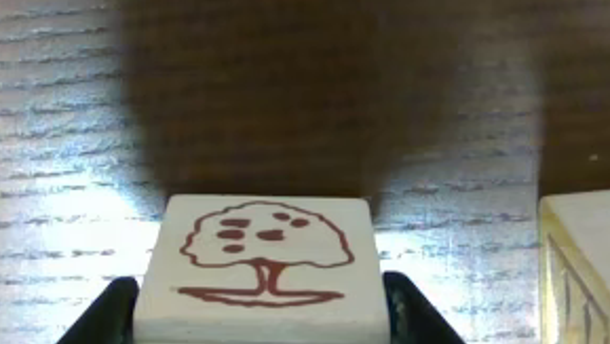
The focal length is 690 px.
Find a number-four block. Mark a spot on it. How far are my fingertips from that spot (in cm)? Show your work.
Where the fingertips would meet: pixel (247, 335), depth: about 9.5 cm
Number-four block: pixel (262, 336), depth: about 7.8 cm
Ahead = object depth - fingertip depth = 7.8 - 9.5 = -1.7 cm
Right of the fingertips: about 0.2 cm
Down from the fingertips: about -0.6 cm
Straight-line distance = sqrt(ahead^2 + right^2 + down^2) = sqrt((-1.7)^2 + 0.2^2 + (-0.6)^2) = 1.8 cm
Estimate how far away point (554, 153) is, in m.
0.103
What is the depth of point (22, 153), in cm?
10.9
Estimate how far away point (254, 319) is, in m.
0.079
